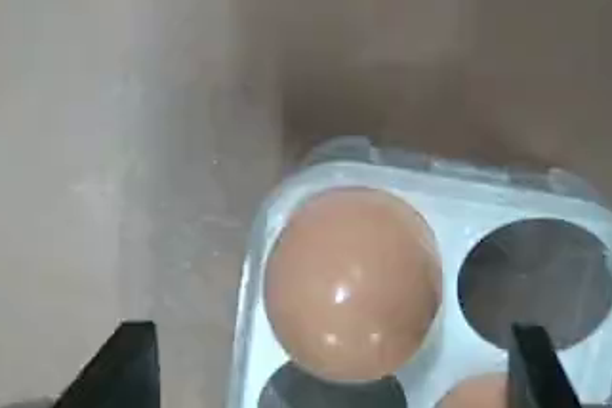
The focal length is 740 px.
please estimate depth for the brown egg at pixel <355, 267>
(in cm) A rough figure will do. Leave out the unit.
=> 17
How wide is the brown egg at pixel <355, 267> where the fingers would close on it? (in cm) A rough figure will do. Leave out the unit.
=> 4
